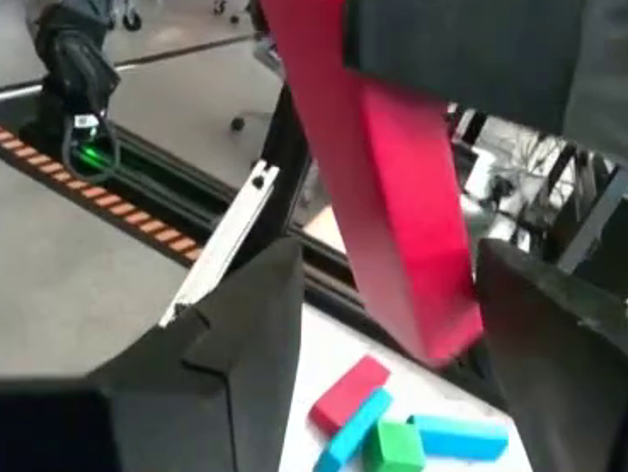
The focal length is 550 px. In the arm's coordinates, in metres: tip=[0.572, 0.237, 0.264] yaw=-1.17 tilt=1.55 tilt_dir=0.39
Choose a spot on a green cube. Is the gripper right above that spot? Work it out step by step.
Green cube: pixel (393, 443)
Going straight down, the gripper lands at: (384, 269)
Gap right in the image ~ 0.105 m
Gap up in the image ~ 0.172 m, after correcting for the viewing angle (in raw pixels, the point is below the landing spot)
Image right, in the arm's axes = (cos(yaw), sin(yaw)) = (cos(-1.17), sin(-1.17)) = (0.390, -0.921)
Image up, in the arm's axes = (-sin(yaw), cos(yaw)) = (0.921, 0.390)
Move = gap right * image right + gap up * image up = 0.105 * (0.390, -0.921) + 0.172 * (0.921, 0.390) = (0.199, -0.030) m
Goal = tip + move = (0.572, 0.237) + (0.199, -0.030) = (0.771, 0.207) m
Length of the move = sqrt(0.199**2 + (-0.030)**2) = 0.201 m
Lined up (within 0.02 m)? 0.201 >= 0.02, so no
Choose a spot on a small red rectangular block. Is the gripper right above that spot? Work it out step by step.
Small red rectangular block: pixel (363, 379)
Going straight down, the gripper lands at: (384, 269)
Gap right in the image ~ 0.089 m, after correcting for the viewing angle (in raw pixels, the point is left of the landing spot)
Gap up in the image ~ 0.231 m, after correcting for the viewing angle (in raw pixels, the point is below the landing spot)
Image right, in the arm's axes = (cos(yaw), sin(yaw)) = (cos(-1.17), sin(-1.17)) = (0.390, -0.921)
Image up, in the arm's axes = (-sin(yaw), cos(yaw)) = (0.921, 0.390)
Move = gap right * image right + gap up * image up = 0.089 * (0.390, -0.921) + 0.231 * (0.921, 0.390) = (0.247, 0.008) m
Goal = tip + move = (0.572, 0.237) + (0.247, 0.008) = (0.819, 0.245) m
Length of the move = sqrt(0.247**2 + 0.008**2) = 0.247 m
Lined up (within 0.02 m)? 0.247 >= 0.02, so no
